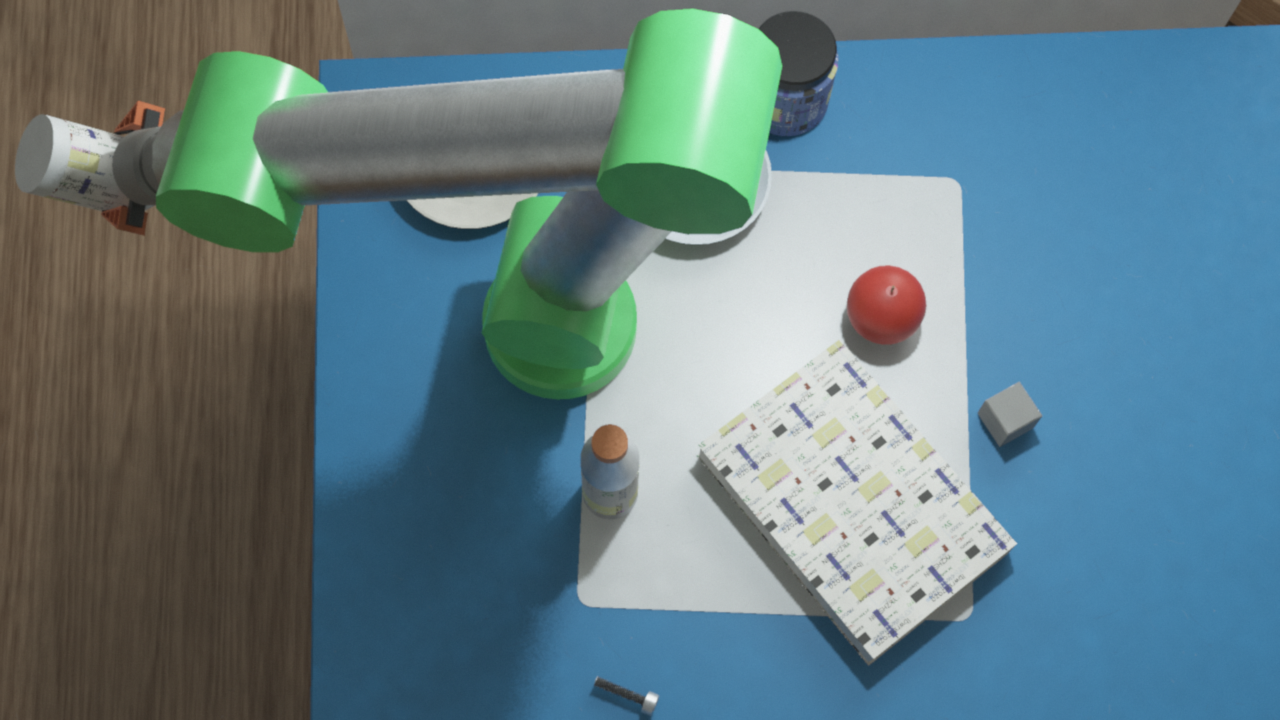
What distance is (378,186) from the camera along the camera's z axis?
1.297 metres

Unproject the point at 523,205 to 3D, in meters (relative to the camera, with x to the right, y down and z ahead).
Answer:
(-0.101, -0.133, 1.542)

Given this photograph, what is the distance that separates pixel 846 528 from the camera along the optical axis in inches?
61.52

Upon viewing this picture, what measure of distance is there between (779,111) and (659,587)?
0.461 meters

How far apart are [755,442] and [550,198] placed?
284 millimetres

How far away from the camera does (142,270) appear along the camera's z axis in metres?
2.504

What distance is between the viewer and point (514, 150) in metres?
1.238

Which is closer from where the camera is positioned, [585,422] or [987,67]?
[585,422]

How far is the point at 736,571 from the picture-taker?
62.29 inches

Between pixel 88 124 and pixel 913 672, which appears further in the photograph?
pixel 88 124

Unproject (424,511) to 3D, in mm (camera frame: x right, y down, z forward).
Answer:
(-193, 136, 1598)

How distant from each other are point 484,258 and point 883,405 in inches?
15.66

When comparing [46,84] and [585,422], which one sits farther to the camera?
[46,84]

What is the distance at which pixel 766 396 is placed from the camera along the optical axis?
1.603 meters

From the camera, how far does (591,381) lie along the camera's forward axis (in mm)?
1607

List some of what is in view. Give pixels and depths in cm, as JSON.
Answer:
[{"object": "cube", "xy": [1009, 414], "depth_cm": 159.7}, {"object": "jar", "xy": [801, 70], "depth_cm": 163.7}]

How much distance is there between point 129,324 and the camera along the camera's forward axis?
247.6cm

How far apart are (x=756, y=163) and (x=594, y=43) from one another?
3.102 ft
